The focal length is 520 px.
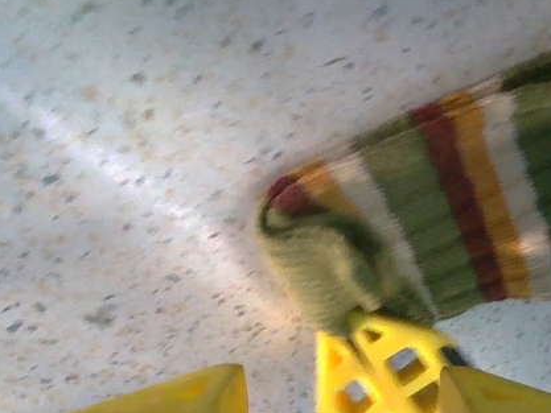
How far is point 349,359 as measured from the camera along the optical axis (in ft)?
0.53

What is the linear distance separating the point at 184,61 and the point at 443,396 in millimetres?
92

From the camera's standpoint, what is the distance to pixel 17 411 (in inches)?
7.20

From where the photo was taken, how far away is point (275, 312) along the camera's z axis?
183 millimetres

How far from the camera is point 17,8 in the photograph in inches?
4.38

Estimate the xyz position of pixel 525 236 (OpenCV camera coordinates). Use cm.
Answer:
(8.4, 1.0, 16.5)

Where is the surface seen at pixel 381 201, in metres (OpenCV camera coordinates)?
(0.032, -0.002, 0.154)

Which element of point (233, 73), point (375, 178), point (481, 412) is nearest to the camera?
point (481, 412)

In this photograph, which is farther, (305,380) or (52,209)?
(305,380)

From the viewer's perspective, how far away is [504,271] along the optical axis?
0.17 meters

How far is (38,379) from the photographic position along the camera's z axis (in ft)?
0.58

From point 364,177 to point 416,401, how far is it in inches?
2.70

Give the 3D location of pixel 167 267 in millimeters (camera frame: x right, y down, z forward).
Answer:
(-32, 18, 160)

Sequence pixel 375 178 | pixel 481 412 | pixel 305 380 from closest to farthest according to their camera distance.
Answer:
pixel 481 412, pixel 375 178, pixel 305 380

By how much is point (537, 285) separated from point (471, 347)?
2.52 inches

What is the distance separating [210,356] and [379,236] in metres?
0.08

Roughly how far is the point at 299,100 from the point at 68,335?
0.339ft

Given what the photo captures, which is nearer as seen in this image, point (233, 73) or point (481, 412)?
point (481, 412)

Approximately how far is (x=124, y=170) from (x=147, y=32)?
0.04 metres

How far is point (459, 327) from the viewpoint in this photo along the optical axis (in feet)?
0.71

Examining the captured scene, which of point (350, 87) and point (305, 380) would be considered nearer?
point (350, 87)

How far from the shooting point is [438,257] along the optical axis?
0.17 metres

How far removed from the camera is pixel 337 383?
0.520ft
